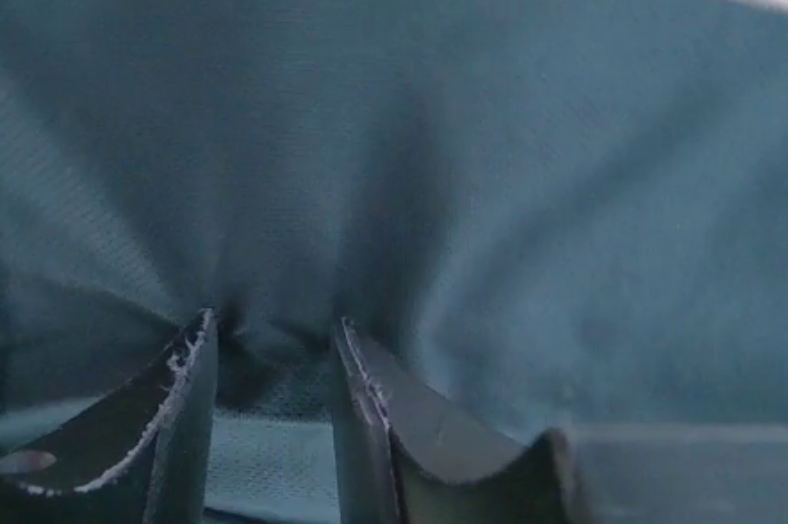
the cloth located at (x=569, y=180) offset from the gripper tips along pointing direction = 0.024 m
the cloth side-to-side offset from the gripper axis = right by 0.063 m
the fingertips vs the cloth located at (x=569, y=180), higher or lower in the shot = lower
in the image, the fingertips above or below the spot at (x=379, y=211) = below
